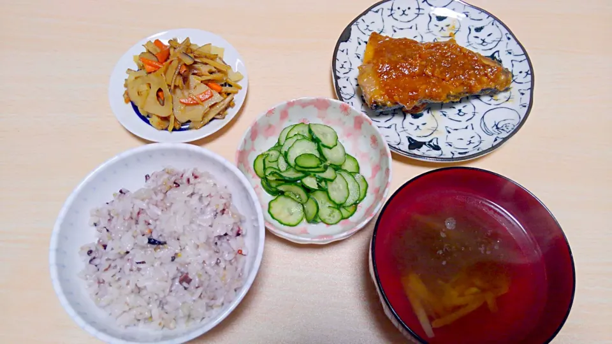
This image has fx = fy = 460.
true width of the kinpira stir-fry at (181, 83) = 3.4 inches
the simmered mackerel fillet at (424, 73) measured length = 4.4 inches
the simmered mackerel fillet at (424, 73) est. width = 2.0 inches
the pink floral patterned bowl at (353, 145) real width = 4.1 inches
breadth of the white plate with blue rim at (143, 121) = 4.0 inches
